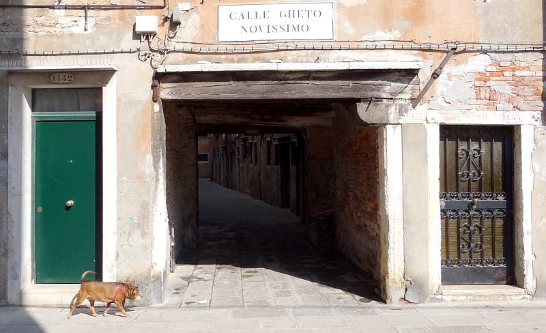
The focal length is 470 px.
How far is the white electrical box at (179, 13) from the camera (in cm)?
529.3
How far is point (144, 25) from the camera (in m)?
5.250
